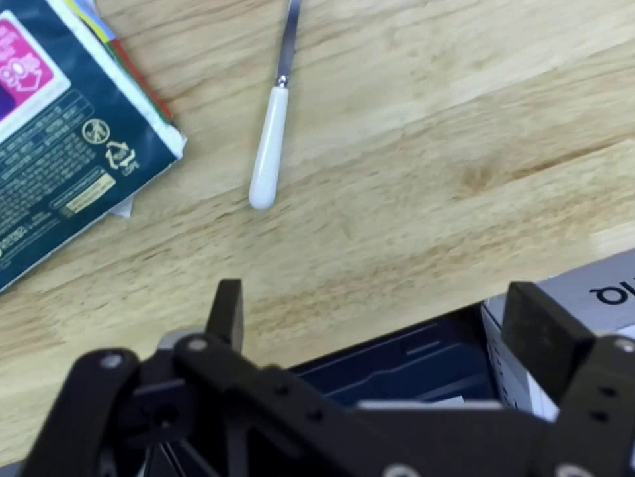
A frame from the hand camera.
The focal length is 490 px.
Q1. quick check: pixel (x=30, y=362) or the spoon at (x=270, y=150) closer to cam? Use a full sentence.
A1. Weighing pixel (x=30, y=362) against the spoon at (x=270, y=150) for camera distance, the nearer is the spoon at (x=270, y=150).

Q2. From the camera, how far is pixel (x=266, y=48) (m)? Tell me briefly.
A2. The distance from the camera to pixel (x=266, y=48) is 0.222 m.

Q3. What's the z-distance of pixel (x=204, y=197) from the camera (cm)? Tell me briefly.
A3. The camera sees pixel (x=204, y=197) at a depth of 24.8 cm.

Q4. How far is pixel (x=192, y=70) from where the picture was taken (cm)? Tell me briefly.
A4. Measured from the camera, pixel (x=192, y=70) is 22.1 cm away.

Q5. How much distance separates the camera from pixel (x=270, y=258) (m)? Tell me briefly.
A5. The range from the camera to pixel (x=270, y=258) is 0.270 m.

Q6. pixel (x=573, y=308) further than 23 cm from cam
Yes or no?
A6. Yes

